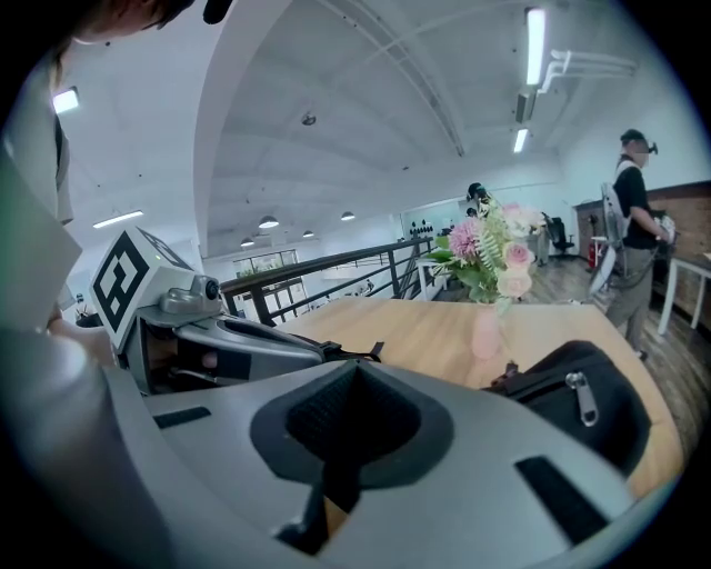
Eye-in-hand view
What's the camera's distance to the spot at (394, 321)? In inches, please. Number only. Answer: 23.0
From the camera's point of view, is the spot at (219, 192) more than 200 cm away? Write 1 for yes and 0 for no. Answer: 1
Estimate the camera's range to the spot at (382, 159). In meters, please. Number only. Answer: 4.208
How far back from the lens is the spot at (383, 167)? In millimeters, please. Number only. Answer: 4638
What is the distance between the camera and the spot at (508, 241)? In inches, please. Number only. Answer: 6.7
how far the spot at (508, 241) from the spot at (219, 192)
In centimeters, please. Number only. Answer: 569.0
